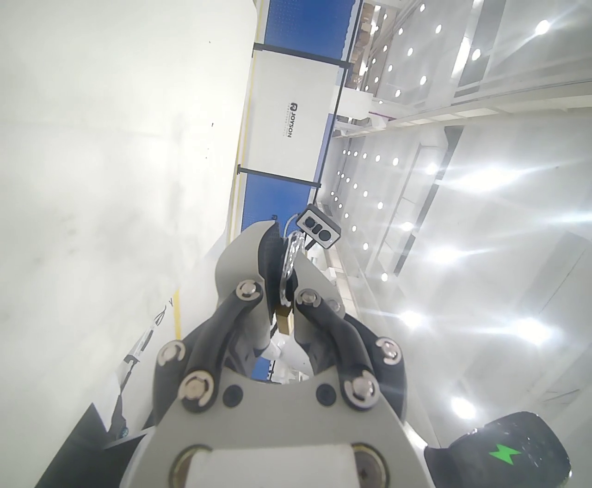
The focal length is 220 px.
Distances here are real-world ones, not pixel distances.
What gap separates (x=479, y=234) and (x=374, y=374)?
201.56 inches

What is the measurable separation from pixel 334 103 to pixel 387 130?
180.44 inches

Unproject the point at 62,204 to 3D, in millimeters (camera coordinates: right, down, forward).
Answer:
(-178, -31, 165)

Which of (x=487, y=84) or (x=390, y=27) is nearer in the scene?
(x=487, y=84)

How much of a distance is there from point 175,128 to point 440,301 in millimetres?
5438

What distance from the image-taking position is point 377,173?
654.0cm

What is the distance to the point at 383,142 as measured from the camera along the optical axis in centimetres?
633.1

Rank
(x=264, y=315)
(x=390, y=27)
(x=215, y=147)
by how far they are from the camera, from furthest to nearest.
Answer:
(x=390, y=27), (x=215, y=147), (x=264, y=315)

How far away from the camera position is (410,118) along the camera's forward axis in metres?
4.92

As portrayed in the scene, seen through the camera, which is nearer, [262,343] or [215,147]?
[262,343]

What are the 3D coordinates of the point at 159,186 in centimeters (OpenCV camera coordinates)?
(-17.5, -7.8, 29.8)

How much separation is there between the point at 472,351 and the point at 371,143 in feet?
19.32

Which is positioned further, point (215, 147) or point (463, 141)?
point (463, 141)

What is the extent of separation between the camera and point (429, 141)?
196.14 inches

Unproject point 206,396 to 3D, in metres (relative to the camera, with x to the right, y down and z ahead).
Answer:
(-0.021, 0.041, 0.057)

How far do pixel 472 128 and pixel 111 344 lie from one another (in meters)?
5.91

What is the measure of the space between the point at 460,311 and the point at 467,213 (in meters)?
1.86

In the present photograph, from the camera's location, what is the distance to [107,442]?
70.0cm

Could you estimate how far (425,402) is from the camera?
4.43 m

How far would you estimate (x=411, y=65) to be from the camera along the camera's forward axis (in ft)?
16.49

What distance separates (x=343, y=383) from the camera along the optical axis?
6.1 centimetres

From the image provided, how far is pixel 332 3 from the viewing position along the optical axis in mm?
2091

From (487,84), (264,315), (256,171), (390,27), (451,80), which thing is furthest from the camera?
(390,27)
